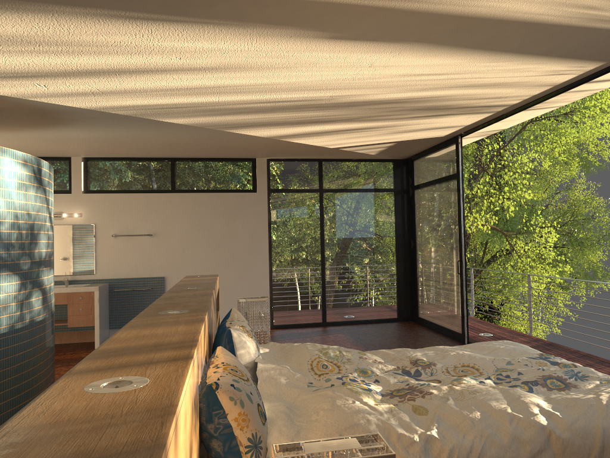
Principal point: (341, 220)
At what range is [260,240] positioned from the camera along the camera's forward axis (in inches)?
296

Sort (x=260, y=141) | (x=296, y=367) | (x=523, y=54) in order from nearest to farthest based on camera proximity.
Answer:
(x=296, y=367)
(x=523, y=54)
(x=260, y=141)

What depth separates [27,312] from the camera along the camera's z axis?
2423 millimetres

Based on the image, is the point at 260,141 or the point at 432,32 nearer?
the point at 432,32

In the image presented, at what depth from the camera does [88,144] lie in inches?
192

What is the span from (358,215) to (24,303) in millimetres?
5830

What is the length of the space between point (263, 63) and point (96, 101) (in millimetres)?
816

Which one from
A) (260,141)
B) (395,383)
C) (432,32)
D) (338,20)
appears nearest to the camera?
(338,20)

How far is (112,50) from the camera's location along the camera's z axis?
6.21ft

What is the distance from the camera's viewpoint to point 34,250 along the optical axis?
252cm

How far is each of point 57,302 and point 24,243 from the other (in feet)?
15.1

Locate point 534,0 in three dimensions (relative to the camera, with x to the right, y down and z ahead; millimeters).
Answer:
(790, -903, 2155)

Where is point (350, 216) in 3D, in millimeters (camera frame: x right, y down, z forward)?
(131, -65, 7929)

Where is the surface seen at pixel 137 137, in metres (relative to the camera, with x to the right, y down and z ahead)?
(-1.61, -0.66, 4.13)

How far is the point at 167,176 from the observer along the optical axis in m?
7.38

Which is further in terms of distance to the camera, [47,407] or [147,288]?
[147,288]

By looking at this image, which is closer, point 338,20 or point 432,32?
point 338,20

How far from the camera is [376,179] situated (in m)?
8.04

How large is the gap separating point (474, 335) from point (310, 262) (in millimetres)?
2542

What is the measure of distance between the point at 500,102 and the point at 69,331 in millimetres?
6049

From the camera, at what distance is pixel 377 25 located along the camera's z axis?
2.12 metres

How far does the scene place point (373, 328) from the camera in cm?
752

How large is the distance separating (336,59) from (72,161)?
19.0 feet
